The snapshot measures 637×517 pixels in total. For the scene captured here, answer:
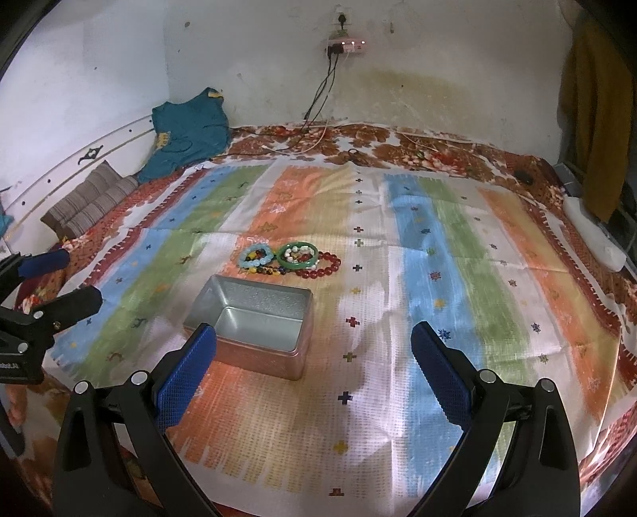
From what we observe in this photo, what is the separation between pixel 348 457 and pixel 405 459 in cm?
6.2

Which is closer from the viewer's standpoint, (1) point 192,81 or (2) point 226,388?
(2) point 226,388

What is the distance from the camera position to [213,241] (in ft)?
1.502

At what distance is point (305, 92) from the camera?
91.6cm

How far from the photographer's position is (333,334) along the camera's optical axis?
31.2cm

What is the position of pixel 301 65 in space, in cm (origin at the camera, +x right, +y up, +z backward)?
(-7.5, 86.3, -82.4)

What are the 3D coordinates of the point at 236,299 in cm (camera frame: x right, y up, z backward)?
(-11.6, -5.6, -33.2)

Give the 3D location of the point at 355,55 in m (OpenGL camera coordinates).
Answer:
(0.156, 0.862, -0.754)

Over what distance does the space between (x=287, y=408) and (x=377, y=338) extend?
0.144 m

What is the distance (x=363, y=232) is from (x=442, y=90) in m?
0.855

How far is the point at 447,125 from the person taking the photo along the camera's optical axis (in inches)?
33.99

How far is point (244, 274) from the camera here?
40.8 centimetres

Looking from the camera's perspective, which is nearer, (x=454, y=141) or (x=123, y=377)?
(x=123, y=377)

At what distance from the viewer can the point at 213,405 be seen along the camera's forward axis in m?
0.229

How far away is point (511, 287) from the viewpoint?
1.184 feet

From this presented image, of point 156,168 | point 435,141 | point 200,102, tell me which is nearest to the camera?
point 156,168

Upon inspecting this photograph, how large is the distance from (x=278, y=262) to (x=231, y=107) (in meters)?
1.057

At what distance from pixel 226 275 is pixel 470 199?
0.683 meters

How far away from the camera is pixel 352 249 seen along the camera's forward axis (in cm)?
44.2

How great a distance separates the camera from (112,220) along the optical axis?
1.863 ft

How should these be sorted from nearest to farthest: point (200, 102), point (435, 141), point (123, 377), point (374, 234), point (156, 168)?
point (123, 377)
point (374, 234)
point (156, 168)
point (435, 141)
point (200, 102)

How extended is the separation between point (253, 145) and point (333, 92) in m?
0.426

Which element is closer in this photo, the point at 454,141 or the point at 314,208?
the point at 314,208
